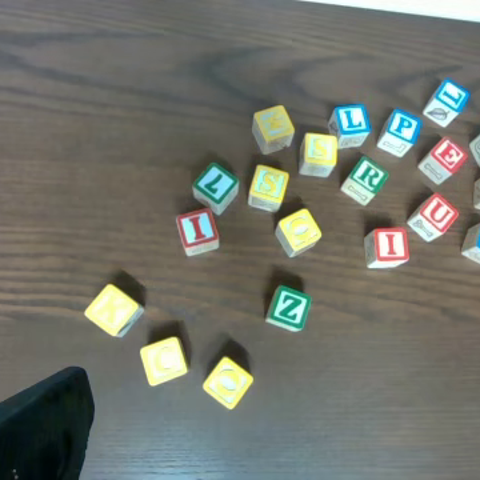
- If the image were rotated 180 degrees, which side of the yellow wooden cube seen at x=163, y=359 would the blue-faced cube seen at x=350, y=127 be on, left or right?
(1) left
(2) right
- 1
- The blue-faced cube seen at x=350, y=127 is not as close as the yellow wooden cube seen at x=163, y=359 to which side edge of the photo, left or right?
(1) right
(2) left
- 2
